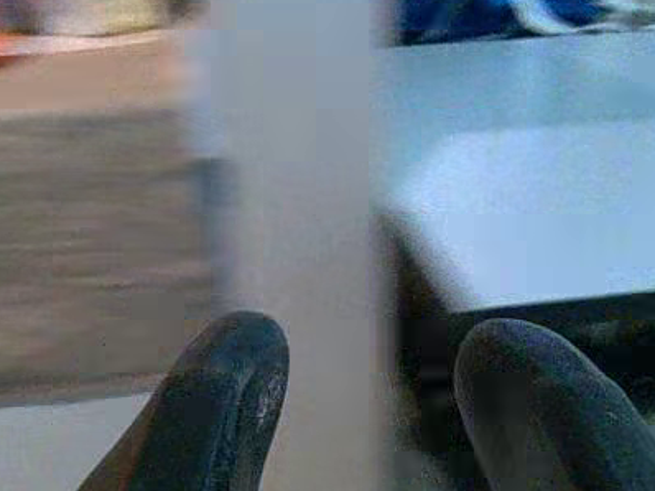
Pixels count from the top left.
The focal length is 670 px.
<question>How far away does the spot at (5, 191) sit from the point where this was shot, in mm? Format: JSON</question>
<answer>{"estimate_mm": 353}</answer>
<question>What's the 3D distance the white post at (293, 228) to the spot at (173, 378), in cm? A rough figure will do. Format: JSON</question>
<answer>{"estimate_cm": 32}</answer>
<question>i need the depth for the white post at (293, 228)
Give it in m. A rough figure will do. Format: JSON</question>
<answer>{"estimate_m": 0.39}</answer>
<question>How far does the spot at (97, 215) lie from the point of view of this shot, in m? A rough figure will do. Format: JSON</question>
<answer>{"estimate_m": 0.37}</answer>
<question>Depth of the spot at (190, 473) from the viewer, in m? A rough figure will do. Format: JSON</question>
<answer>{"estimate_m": 0.06}</answer>
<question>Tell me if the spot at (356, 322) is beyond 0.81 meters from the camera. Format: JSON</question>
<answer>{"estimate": false}</answer>
